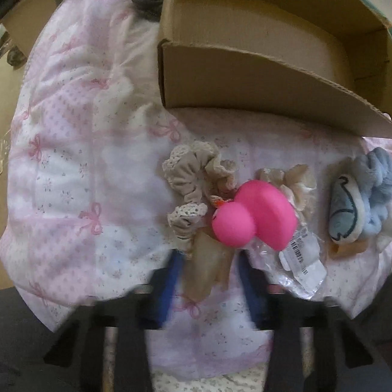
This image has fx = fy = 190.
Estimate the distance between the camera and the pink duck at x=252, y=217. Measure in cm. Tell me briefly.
Approximately 10.2 cm.

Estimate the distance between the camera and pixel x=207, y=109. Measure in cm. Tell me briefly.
Approximately 13.8 cm.

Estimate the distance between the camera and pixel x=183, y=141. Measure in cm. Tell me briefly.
Approximately 13.0 cm.

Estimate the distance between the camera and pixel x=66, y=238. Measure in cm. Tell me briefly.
Approximately 11.4 cm.

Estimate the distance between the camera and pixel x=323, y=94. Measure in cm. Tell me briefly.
Approximately 7.9 cm.

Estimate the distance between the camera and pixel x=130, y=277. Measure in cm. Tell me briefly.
Approximately 11.7 cm.

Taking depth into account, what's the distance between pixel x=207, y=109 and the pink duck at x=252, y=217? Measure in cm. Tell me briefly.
I'd say 9.2 cm.

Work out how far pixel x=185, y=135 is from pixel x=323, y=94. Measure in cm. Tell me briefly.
Looks like 9.9 cm.

